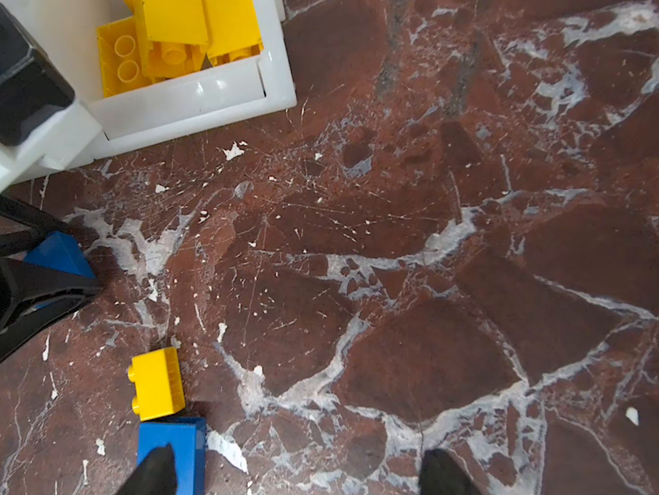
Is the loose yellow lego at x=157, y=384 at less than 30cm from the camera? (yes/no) yes
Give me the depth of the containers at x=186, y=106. 22cm
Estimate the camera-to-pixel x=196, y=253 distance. 25cm
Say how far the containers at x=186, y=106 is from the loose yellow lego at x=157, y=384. 14cm
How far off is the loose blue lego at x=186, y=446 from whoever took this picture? 22cm
